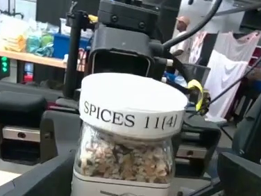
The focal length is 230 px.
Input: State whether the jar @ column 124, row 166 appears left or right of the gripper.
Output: left
